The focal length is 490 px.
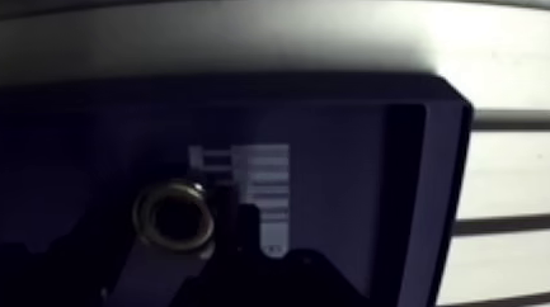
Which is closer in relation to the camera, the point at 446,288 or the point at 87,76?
the point at 87,76

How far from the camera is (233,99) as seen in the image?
146mm

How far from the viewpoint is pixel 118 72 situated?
167mm

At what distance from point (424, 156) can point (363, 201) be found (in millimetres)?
40

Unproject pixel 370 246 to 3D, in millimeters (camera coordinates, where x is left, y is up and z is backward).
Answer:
(-39, -38, -194)

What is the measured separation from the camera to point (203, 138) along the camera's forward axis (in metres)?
0.17

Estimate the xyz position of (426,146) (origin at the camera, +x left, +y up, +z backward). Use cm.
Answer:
(-4.8, 0.2, -15.0)

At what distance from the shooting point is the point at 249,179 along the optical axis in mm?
179

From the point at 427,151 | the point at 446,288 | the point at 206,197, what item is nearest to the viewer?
the point at 427,151

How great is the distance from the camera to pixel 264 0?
0.16 m

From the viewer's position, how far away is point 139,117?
169 mm

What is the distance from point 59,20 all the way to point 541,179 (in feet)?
0.67

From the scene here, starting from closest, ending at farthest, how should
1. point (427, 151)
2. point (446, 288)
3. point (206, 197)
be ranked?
1. point (427, 151)
2. point (206, 197)
3. point (446, 288)

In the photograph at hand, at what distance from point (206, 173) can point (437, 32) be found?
0.10 m

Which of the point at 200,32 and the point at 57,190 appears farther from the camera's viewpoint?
the point at 57,190

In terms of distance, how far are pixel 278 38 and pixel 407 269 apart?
9.5 centimetres

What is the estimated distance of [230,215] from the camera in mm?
164

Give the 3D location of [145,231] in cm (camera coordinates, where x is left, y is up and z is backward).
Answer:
(4.8, -2.9, -17.5)

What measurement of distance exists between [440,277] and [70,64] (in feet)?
0.52

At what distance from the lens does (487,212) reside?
19.5cm

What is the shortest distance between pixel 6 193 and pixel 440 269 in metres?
0.18

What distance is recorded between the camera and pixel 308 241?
7.53 inches

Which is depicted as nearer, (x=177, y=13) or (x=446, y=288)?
(x=177, y=13)
